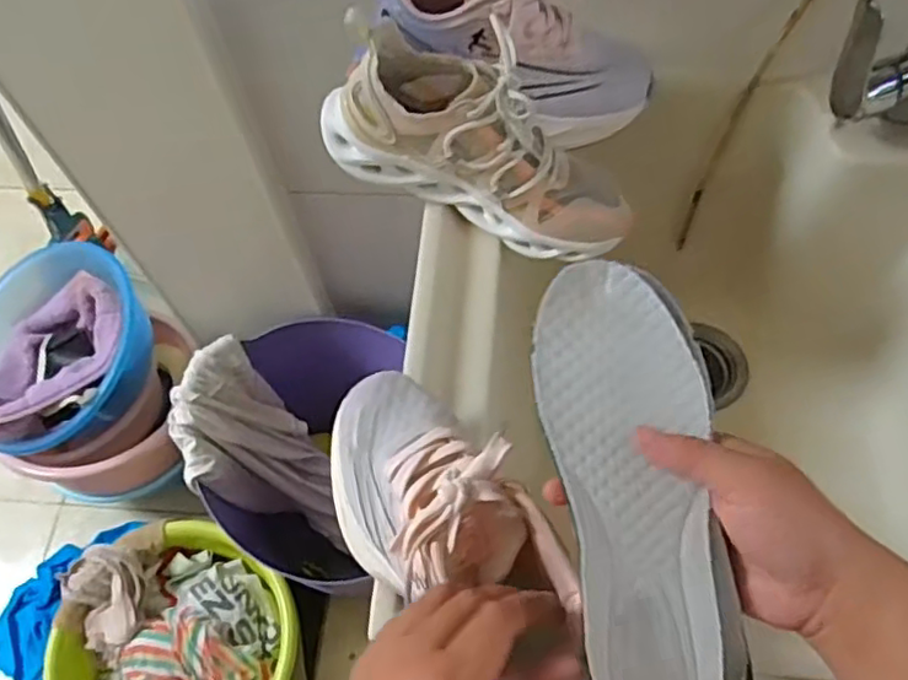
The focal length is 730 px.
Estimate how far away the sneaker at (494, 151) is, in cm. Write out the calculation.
Opposite edges: (334, 88), (631, 225)
Actual span across the view ≈ 25.5 cm
Apparent span = √((631 - 334)² + (225 - 88)²) = 327 px
Depth = focal length × actual span / apparent span = 730 × 25.5 / 327 = 56.9 cm
